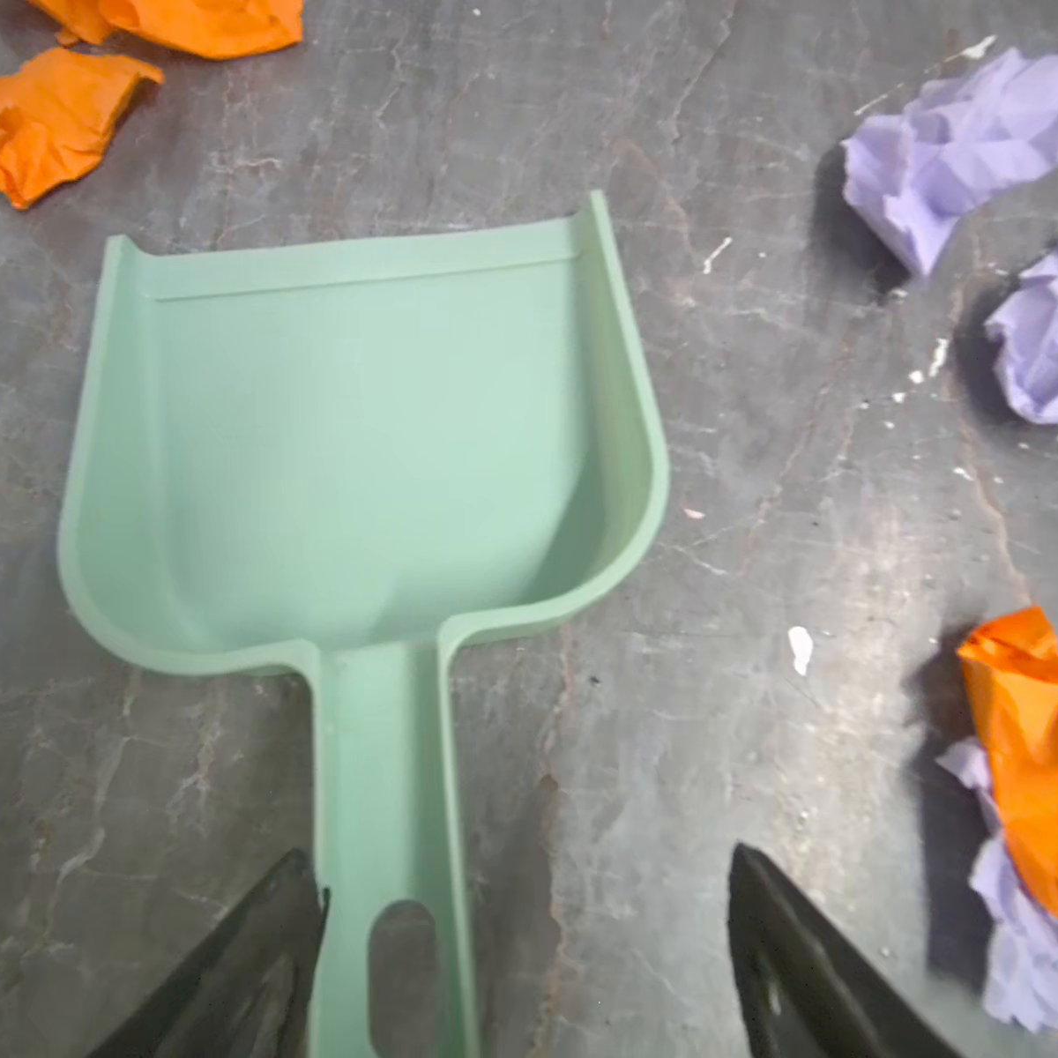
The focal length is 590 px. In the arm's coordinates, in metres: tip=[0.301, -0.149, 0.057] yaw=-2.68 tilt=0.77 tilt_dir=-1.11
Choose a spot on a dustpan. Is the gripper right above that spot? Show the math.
Dustpan: at (371, 457)
Where the gripper would land: (522, 828)
Error right in the picture ≈ -0.042 m
Error up in the picture ≈ 0.091 m
Picture right, in the arm's axes = (cos(yaw), sin(yaw)) = (cos(-2.68), sin(-2.68)) = (-0.895, -0.445)
Picture up, in the arm's axes = (-sin(yaw), cos(yaw)) = (0.445, -0.895)
Move = error right * picture right + error up * picture up = -0.042 * (-0.895, -0.445) + 0.091 * (0.445, -0.895) = (0.078, -0.063) m
Target = tip + move = (0.301, -0.149) + (0.078, -0.063) = (0.379, -0.212) m
Length of the move = sqrt(0.078^2 + (-0.063)^2) = 0.100 m
Lined up (within 0.02 m)? 0.100 >= 0.02, so no
